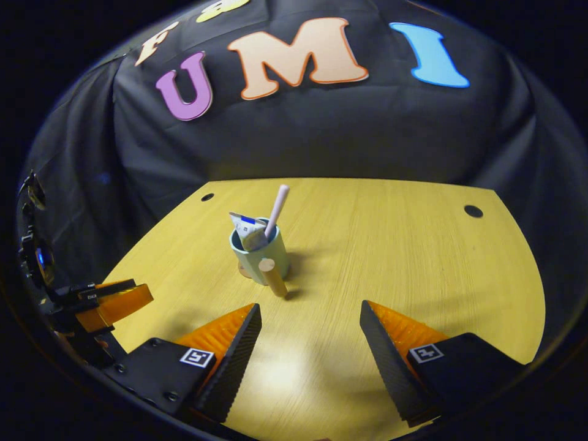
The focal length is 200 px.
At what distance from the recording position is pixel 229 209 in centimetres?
59.3

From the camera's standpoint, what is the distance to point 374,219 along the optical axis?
417 mm

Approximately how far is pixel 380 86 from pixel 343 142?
0.680 ft

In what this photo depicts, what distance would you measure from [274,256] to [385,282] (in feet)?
0.618

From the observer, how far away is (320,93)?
1.281 ft

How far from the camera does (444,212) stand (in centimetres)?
37.2

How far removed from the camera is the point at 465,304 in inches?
7.55

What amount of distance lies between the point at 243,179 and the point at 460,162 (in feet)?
2.534

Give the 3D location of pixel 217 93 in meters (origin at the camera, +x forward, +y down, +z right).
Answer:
(0.439, -0.433, -0.240)

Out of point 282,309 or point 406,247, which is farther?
point 406,247

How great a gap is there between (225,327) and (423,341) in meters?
0.120

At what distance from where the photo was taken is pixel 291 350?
0.228 metres

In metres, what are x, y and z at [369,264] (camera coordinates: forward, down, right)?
(0.323, 0.089, 0.134)

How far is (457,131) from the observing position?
319mm

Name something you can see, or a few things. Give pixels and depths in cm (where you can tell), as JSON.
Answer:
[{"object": "desktop", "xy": [407, 257], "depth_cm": 30.9}, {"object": "cup", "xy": [266, 252], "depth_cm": 28.3}, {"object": "toothbrush", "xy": [278, 206]}, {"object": "toothpaste", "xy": [247, 229], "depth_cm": 24.6}]

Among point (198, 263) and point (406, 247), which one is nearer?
point (406, 247)

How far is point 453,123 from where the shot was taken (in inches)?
12.21

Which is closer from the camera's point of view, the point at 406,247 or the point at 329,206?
the point at 406,247
